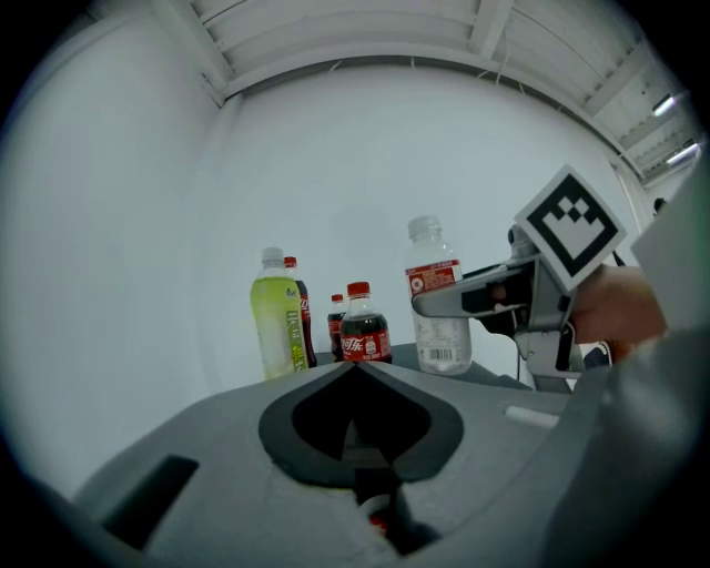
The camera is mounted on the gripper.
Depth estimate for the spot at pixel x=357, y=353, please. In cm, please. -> 18.2
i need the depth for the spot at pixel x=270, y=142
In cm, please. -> 63.7
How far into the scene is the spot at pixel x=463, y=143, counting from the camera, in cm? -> 54.2
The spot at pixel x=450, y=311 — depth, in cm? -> 14.5
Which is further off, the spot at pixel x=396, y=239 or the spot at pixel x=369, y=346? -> spot at pixel x=396, y=239
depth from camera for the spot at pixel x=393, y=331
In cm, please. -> 49.6
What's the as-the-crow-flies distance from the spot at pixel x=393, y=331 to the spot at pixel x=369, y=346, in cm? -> 34.0
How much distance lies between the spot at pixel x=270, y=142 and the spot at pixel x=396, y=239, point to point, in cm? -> 79.3
